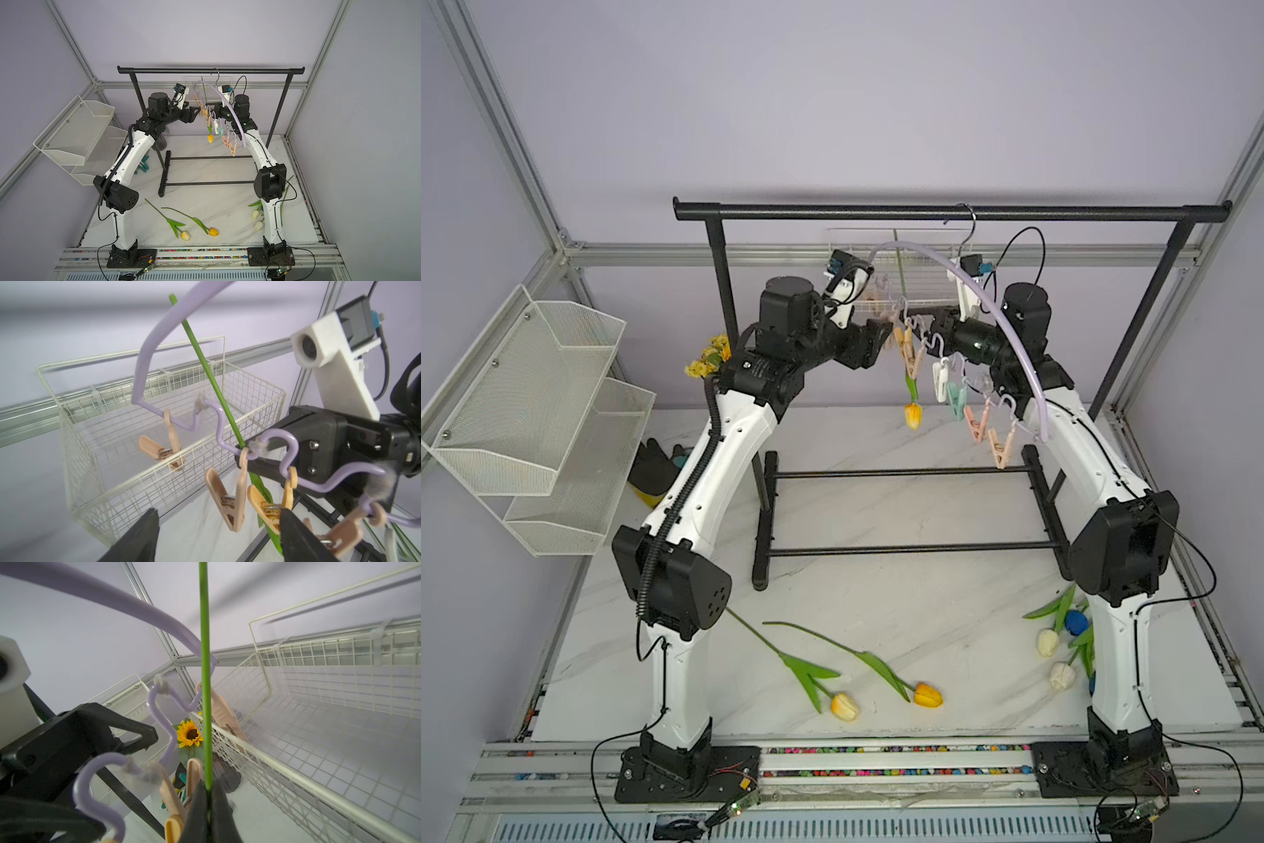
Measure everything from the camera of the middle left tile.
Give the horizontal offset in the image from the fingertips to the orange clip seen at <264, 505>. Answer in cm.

Should be 3.8 cm to the right.

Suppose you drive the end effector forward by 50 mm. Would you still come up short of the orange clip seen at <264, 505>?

No.

